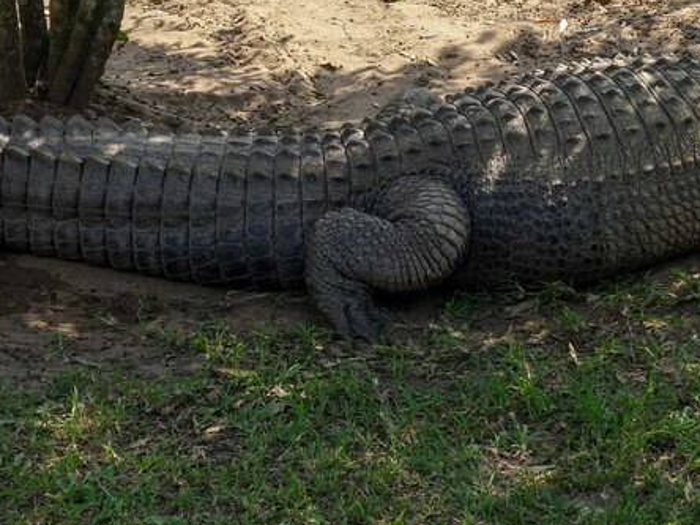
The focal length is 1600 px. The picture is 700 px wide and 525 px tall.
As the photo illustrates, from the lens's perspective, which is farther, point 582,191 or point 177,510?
point 582,191

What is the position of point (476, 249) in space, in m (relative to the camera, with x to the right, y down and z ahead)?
(0.39, -0.04, 4.87)

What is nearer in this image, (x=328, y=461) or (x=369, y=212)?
(x=328, y=461)

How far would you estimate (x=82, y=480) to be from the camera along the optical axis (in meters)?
3.88

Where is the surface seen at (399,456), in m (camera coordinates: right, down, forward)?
(0.12, 0.47, 3.98)

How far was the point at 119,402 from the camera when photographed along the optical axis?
13.7 ft

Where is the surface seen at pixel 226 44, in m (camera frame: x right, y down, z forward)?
(-0.51, -0.90, 6.60)

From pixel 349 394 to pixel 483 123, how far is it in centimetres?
112

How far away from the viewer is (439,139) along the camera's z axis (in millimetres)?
4884

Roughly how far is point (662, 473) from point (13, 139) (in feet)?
7.29

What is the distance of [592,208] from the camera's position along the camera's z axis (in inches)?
193

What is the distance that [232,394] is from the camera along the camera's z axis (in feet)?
14.0

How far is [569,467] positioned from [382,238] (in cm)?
103

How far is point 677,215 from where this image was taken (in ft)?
16.6

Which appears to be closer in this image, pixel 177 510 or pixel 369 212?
pixel 177 510

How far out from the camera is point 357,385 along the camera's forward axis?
4.30 metres

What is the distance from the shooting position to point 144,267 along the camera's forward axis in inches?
192

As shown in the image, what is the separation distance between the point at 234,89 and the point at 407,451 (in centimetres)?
253

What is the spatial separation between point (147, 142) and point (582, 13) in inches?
107

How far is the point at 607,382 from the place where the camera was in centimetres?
431

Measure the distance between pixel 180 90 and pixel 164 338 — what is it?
5.97 ft
